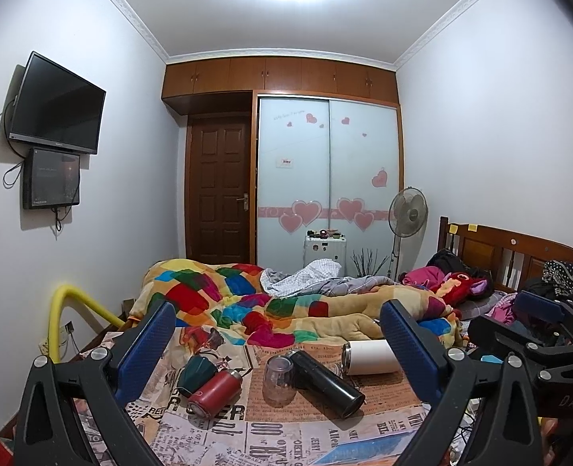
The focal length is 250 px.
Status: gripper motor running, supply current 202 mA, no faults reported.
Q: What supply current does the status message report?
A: 202 mA
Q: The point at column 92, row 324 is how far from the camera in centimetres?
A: about 115.2 cm
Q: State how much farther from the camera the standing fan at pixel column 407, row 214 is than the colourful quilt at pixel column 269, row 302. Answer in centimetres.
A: about 82.2 cm
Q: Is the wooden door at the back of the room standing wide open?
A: No, the wooden door is closed.
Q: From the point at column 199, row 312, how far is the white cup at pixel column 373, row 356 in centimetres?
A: about 64.0 cm
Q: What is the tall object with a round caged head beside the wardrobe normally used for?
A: It is a fan, normally used to blow air and cool a room.
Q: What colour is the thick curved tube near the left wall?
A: The curved tube is yellow.
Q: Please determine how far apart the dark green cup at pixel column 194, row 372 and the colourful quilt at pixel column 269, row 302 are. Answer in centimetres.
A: about 62.9 cm
